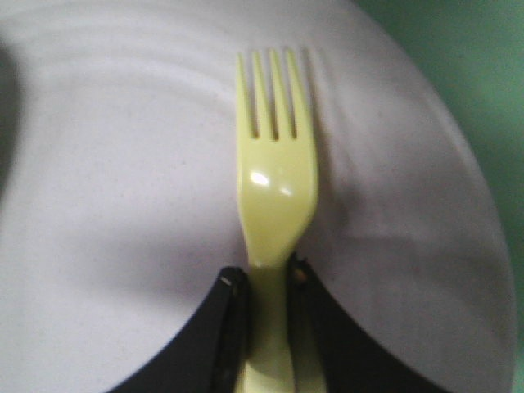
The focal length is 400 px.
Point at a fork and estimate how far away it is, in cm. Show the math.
Location: (275, 151)
Endpoints: (241, 221), (309, 220)
Apparent size = √((309 − 241)² + (221 − 220)²) = 68 px
Physical size ≈ 1.9 cm
Depth = focal length × physical size ÷ apparent size = 400 × 1.9 ÷ 68 = 11.2 cm
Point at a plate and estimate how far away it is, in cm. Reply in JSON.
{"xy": [120, 225], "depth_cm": 13.3}
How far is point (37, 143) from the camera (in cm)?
13.1
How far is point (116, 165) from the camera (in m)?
0.129
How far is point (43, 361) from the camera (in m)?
0.143
